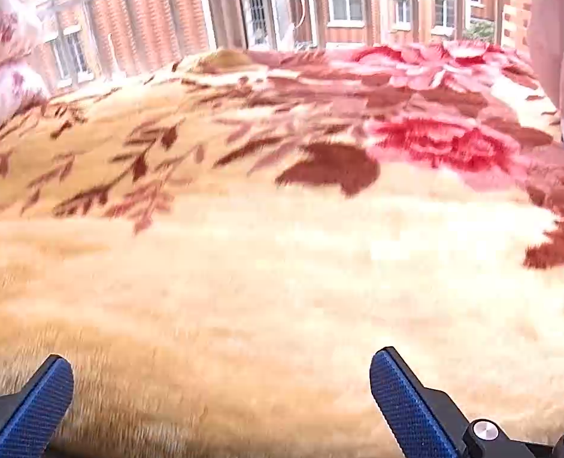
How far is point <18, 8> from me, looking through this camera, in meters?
Roughly 0.531m from the viewpoint.
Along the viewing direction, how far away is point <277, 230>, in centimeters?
About 28.2cm.
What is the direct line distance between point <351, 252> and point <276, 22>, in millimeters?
Roughly 690mm.
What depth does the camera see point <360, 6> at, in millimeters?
It's 698mm away.
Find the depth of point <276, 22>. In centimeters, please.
It's about 73.9cm away.
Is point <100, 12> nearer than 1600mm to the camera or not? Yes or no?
yes
